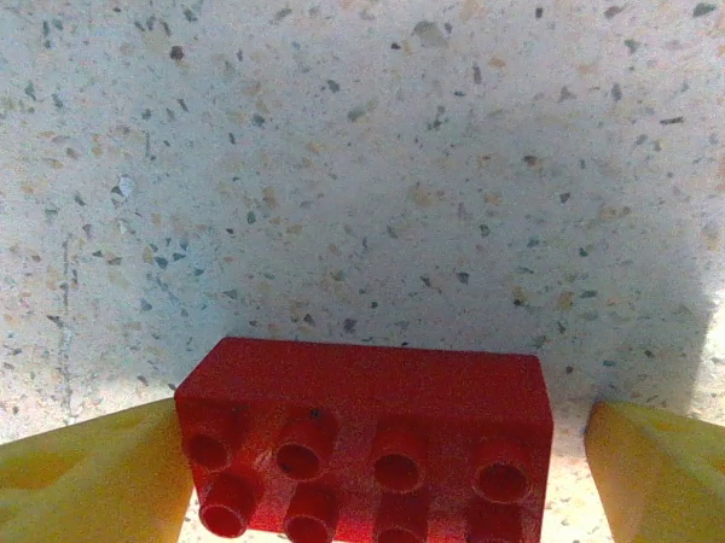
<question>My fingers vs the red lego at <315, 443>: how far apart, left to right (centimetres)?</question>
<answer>1.2cm to the left</answer>
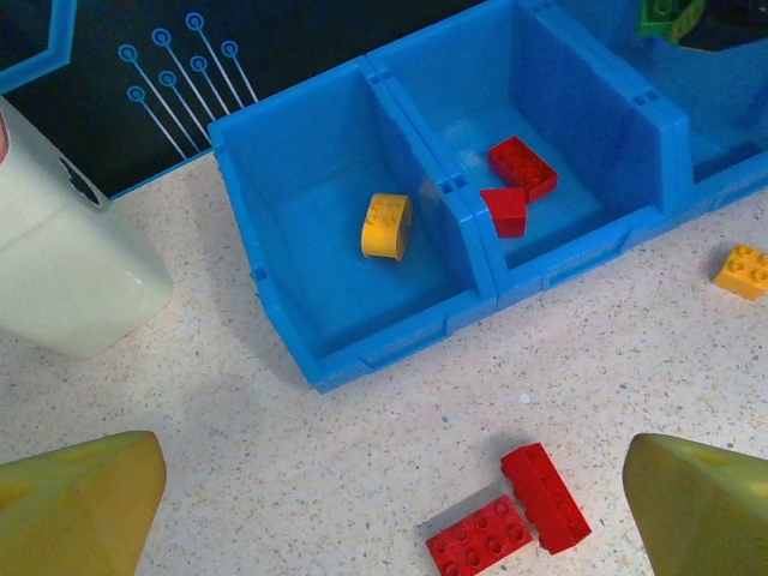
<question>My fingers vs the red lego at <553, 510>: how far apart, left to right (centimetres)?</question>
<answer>10.3cm to the right</answer>
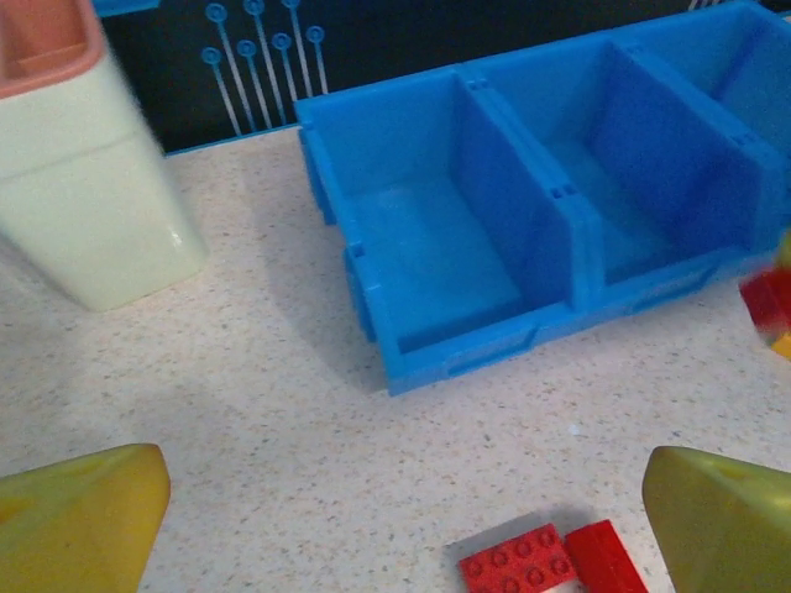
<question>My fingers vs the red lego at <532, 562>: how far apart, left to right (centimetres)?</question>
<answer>7.9cm to the right</answer>
